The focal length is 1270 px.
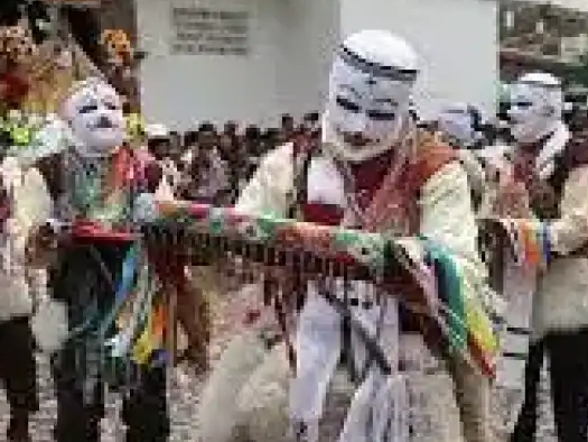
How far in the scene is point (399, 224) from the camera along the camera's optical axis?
3443 mm

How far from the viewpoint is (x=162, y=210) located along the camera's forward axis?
3.50 metres

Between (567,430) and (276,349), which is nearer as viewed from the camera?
(276,349)

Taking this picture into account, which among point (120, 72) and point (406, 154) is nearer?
point (406, 154)

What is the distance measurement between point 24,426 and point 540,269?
8.36 ft

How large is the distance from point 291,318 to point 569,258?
226 cm

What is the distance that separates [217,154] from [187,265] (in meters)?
8.60

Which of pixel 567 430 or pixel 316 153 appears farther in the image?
pixel 567 430

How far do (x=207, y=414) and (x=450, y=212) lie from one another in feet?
2.83

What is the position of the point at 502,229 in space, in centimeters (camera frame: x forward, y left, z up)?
(494, -81, -3)

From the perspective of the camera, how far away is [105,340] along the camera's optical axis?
4.76 metres

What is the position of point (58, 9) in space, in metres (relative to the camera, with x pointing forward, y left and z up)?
(14.71, 2.70, 2.43)

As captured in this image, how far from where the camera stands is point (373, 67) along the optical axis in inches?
134

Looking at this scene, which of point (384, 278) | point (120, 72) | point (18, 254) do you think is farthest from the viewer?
point (120, 72)

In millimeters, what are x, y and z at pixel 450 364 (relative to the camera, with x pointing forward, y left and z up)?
(3391, -421, -383)

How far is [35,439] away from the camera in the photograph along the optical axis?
645 cm

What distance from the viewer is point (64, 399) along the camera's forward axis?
488cm

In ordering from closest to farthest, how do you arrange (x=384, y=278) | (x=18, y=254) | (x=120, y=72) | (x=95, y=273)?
1. (x=384, y=278)
2. (x=95, y=273)
3. (x=18, y=254)
4. (x=120, y=72)

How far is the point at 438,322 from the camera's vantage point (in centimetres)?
320

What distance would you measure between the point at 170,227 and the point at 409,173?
672 mm

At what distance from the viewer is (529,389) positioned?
5.79m

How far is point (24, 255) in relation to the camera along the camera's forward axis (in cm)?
517

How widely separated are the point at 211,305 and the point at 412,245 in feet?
3.07
